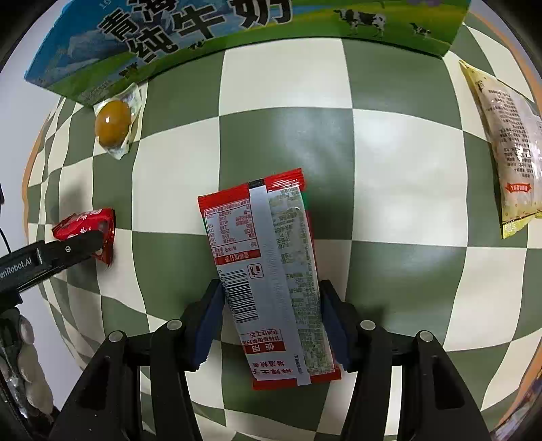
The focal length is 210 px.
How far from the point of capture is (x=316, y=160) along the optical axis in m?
0.110

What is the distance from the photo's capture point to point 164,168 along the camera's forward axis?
0.445 ft

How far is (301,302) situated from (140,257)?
0.446ft

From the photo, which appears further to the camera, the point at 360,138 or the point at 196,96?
the point at 196,96

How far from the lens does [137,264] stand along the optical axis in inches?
6.04

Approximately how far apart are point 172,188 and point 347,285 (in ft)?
0.430

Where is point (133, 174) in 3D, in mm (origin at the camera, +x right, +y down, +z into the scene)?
(-114, -46, 145)

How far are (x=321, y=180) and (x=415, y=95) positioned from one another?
0.295ft

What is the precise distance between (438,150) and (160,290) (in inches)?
8.82

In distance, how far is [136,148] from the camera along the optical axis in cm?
14.2

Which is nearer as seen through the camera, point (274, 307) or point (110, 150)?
point (274, 307)

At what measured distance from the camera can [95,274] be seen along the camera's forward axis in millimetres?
173

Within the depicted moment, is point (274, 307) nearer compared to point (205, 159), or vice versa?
point (274, 307)

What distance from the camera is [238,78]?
0.114 m

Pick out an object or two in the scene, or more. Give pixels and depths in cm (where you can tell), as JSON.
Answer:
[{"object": "egg packet", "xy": [113, 122], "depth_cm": 12.7}, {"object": "milk carton box", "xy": [203, 30]}, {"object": "long sachet", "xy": [267, 271], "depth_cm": 10.0}, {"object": "pale pouch", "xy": [504, 142]}, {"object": "checkered cloth", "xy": [389, 176], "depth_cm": 10.1}]

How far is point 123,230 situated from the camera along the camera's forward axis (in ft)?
0.503

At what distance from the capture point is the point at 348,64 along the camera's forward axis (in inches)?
3.82

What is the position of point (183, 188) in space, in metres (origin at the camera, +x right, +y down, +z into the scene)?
(-0.058, -0.028, 0.133)
